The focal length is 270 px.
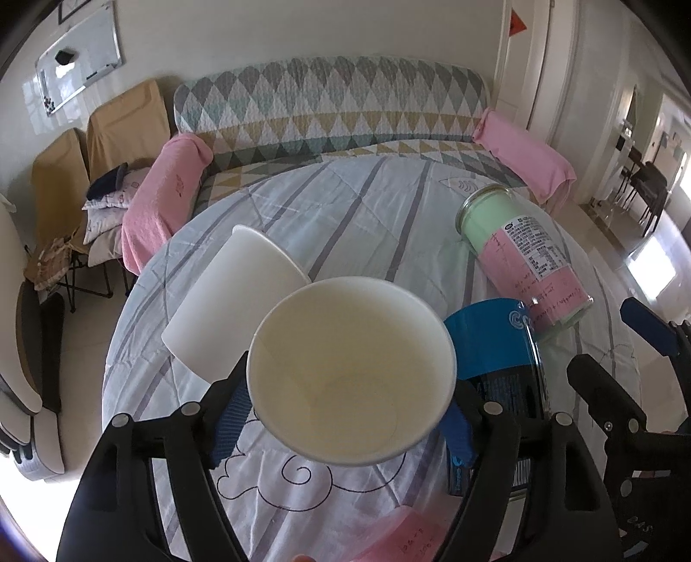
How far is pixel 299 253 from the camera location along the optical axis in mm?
231

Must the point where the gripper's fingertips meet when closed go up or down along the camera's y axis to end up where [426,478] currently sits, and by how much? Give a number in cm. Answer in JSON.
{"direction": "down", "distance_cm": 8.3}

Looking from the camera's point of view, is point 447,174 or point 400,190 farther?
point 447,174

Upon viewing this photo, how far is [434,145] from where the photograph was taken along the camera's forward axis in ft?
3.67

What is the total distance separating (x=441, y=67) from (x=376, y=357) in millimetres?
1512

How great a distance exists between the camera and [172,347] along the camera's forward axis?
126mm

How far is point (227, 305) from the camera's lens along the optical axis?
14.0 centimetres

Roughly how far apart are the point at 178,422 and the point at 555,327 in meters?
0.21

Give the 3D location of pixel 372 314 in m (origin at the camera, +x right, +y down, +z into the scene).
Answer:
(0.014, 0.012, 0.106)

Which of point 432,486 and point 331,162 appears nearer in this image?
point 432,486

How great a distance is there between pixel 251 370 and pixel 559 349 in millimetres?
236

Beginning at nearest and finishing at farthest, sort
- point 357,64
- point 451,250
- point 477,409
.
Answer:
point 477,409, point 451,250, point 357,64

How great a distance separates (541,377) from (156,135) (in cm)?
141.8

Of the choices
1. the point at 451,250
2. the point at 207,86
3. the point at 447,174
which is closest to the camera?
the point at 451,250

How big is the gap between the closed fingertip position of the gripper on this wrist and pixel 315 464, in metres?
0.07

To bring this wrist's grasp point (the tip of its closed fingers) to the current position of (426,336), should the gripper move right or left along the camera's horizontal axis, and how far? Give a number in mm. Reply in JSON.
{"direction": "right", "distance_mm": 34}

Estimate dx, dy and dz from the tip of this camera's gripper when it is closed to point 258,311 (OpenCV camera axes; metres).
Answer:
(-0.046, -0.020, 0.017)

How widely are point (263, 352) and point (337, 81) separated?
1.21 meters

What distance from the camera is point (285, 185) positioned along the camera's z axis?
0.29 m

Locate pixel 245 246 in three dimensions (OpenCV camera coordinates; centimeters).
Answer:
(-5.5, -2.2, 14.8)

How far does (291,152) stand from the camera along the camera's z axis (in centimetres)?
105.5

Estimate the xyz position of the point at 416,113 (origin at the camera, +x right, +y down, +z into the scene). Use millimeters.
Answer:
(377, -830, 1054)

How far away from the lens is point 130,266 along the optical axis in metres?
0.61

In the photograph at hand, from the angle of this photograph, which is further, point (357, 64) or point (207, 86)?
point (357, 64)

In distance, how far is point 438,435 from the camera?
14.0 cm

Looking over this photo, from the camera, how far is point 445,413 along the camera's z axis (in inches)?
3.26

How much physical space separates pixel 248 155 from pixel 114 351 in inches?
41.68
